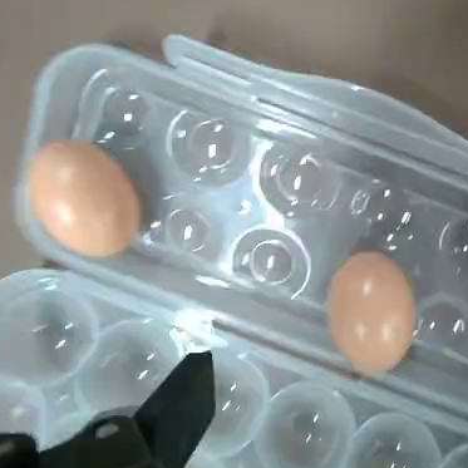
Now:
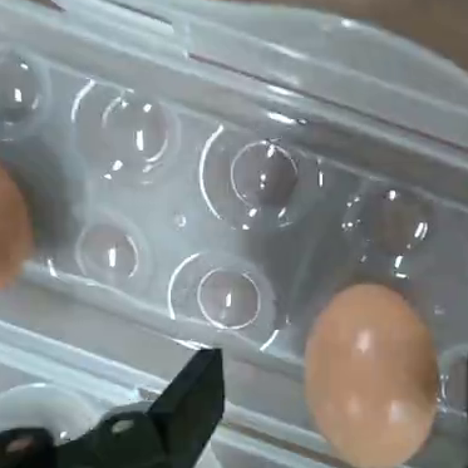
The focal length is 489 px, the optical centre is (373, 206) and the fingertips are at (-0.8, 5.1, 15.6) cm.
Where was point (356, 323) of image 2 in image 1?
[362, 279]
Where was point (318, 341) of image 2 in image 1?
[335, 289]
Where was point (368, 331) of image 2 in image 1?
[370, 285]
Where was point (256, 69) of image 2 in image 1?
[300, 110]
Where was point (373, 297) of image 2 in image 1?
[373, 261]
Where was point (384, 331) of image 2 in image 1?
[381, 286]
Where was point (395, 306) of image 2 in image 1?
[388, 268]
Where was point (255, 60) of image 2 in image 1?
[300, 105]
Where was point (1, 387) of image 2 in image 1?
[112, 320]
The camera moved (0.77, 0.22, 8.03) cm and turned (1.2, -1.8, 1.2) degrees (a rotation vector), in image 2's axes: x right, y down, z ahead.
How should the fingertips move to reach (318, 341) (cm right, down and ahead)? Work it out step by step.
Match in image 1: (335, 289)
Lens distortion: small
Corrected for the turn = (335, 289) rotated by (-1.2, 1.8, -1.2) degrees = (352, 300)
Parallax in y = 300 - 341 = -41 px
Pixels from centre = 300 - 206 = 94 px
Depth = (focal length * move down - pixels from centre * move ahead) / parallax = (489 * 0.22 - 94 * 8.03) / (-41) = (107.58 - 754.82) / (-41) = -647.24 / (-41) = 15.8 cm
Right of the camera = (x - centre x) * depth / focal length = (318 - 373) * 15.8 / 489 = -1.8 cm
Down from the camera = (y - centre y) * depth / focal length = (341 - 206) * 15.8 / 489 = 4.4 cm
From the fingertips = (right, down, depth) - fingertips = (-1.8, 4.4, 15.8) - (-0.8, 5.1, 15.6) = (-1.0, -0.7, 0.2) cm
Between the fingers? yes
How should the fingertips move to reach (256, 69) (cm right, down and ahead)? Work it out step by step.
Match in image 1: (300, 110)
Lens distortion: small
Corrected for the turn = (300, 110) rotated by (-1.2, 1.8, -1.2) degrees = (314, 122)
Parallax in x = 314 - 256 = 58 px
Pixels from centre = 314 - 373 = -59 px
Depth = (focal length * move right - pixels from centre * move ahead) / parallax = (489 * 0.77 - (-59) * 8.03) / 58 = (376.53 - (-473.77)) / 58 = 850.3 / 58 = 14.7 cm
Right of the camera = (x - centre x) * depth / focal length = (256 - 373) * 14.7 / 489 = -3.5 cm
Down from the camera = (y - centre y) * depth / focal length = (69 - 206) * 14.7 / 489 = -4.1 cm
From the fingertips = (right, down, depth) - fingertips = (-3.5, -4.1, 14.7) - (-0.8, 5.1, 15.6) = (-2.7, -9.2, -0.9) cm
Between the fingers? no
